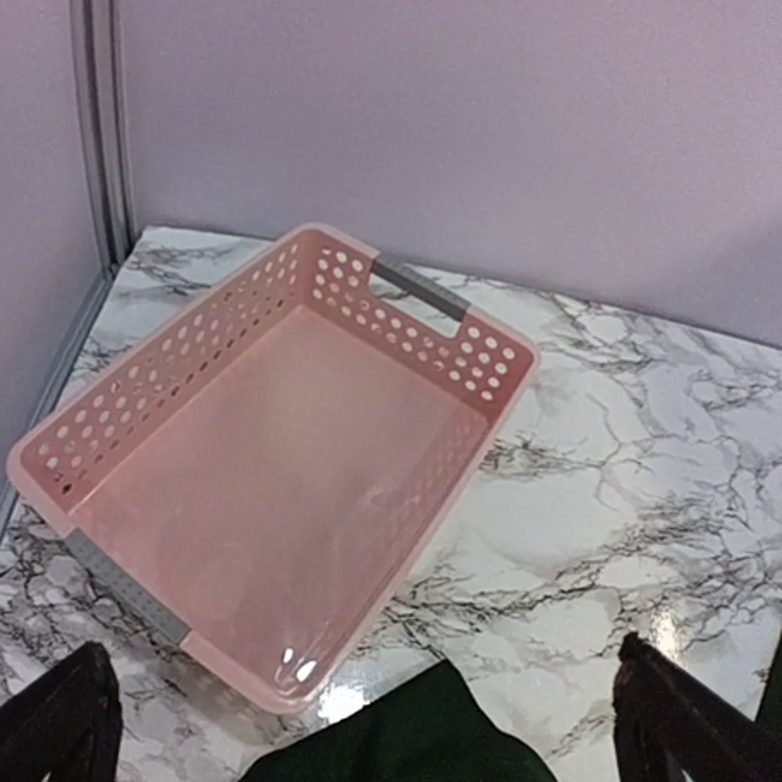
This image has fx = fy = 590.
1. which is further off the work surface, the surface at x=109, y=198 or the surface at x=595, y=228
It's the surface at x=595, y=228.
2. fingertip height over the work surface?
I'd estimate 25.4 cm.
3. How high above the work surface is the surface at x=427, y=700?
It's 1.6 cm up.
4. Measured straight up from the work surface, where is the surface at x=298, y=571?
It's 0.0 cm up.
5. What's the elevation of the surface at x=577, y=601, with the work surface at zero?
It's 0.0 cm up.
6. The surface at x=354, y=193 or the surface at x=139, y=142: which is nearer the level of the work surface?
The surface at x=354, y=193 is lower.
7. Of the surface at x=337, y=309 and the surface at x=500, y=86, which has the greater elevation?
The surface at x=500, y=86 is higher.
